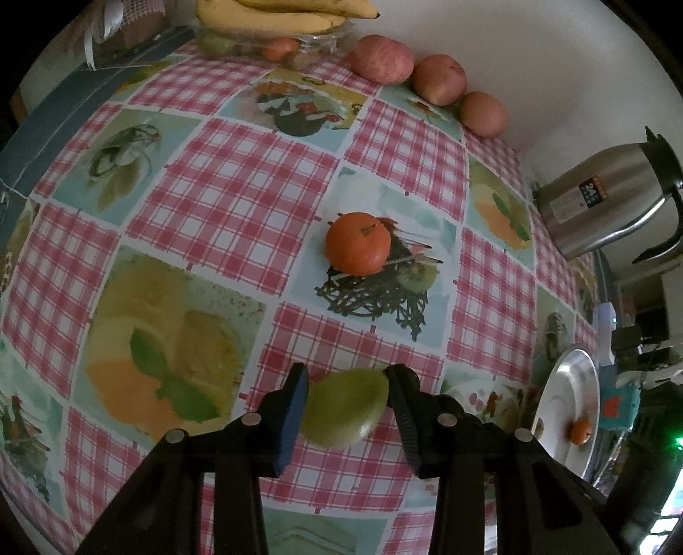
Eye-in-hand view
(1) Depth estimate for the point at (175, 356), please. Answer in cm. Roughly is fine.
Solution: 13
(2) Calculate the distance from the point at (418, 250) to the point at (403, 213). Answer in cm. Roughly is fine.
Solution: 3
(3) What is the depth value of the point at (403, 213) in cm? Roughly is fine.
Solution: 20
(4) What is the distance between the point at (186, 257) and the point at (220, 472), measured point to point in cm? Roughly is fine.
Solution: 13
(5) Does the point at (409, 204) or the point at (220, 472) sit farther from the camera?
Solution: point at (409, 204)
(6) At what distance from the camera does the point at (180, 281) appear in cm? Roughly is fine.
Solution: 14
